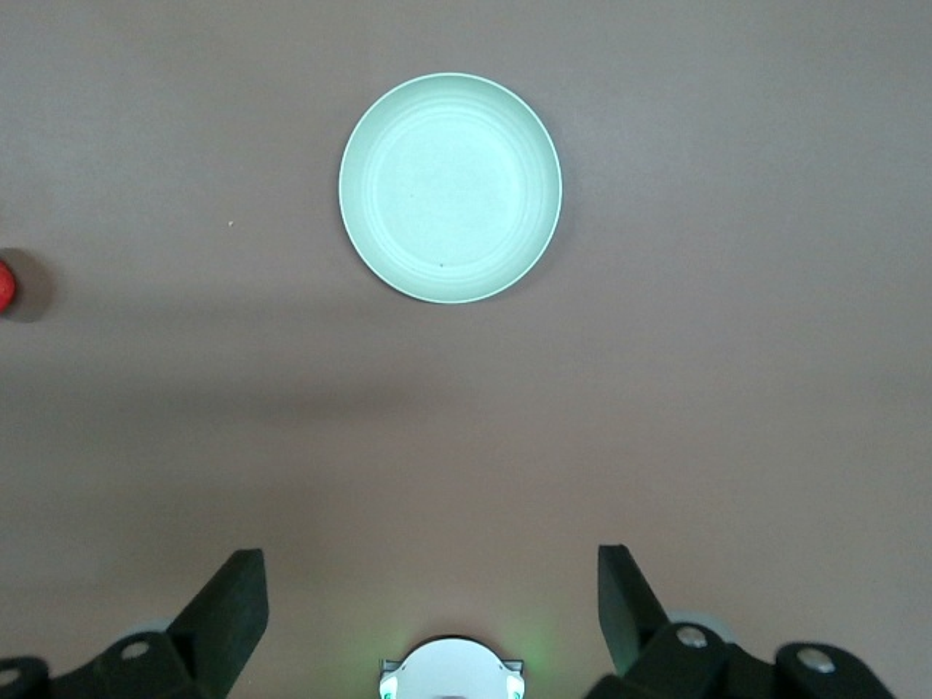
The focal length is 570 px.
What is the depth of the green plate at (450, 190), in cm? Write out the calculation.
Actual size: about 23.1 cm
Opposite edges: (449, 73), (449, 303)
Size in pixels = 303 - 73 = 230 px
Depth = focal length * actual size / size in pixels = 570 * 23.1 / 230 = 57.2 cm
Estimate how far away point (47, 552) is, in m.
0.678
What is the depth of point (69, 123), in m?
0.568
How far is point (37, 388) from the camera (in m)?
0.630
